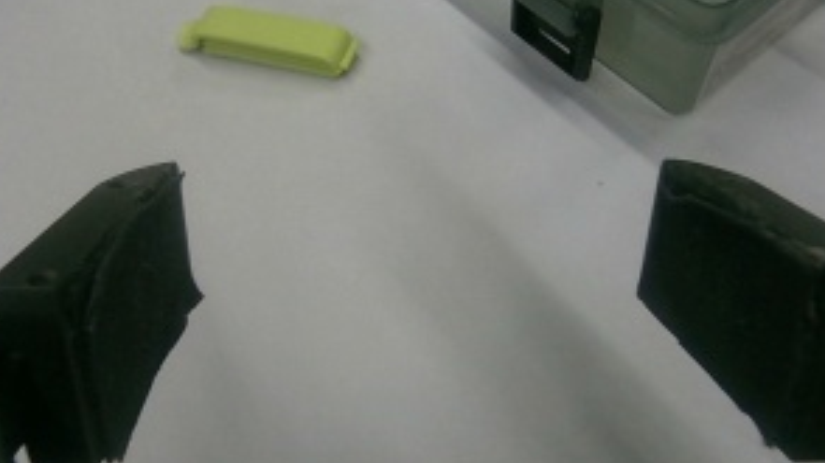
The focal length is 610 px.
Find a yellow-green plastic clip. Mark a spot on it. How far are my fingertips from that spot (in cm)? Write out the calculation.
Where the fingertips would meet: at (420, 245), depth ≈ 11.2 cm
Yellow-green plastic clip: at (267, 37), depth ≈ 19.0 cm
Forward = object depth - fingertip depth = 19.0 - 11.2 = 7.8 cm
Right of the fingertips ≈ -4.1 cm
Down from the fingertips ≈ -6.0 cm
Total distance = √(forward² + right² + down²) = √(7.8² + (-4.1)² + (-6.0)²) = 10.7 cm
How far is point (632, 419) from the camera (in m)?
0.129
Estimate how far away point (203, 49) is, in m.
0.208
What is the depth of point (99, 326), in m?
0.070
